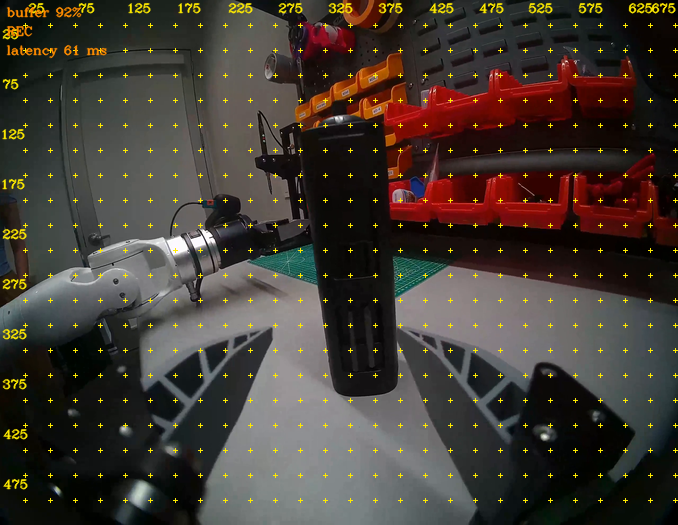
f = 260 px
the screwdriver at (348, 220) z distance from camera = 16 centimeters.
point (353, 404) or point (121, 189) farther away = Point (121, 189).
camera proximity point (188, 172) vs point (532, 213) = Point (532, 213).
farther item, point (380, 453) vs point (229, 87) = Point (229, 87).
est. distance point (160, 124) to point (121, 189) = 59 centimeters.
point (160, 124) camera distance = 182 centimeters.
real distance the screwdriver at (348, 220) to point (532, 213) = 30 centimeters.
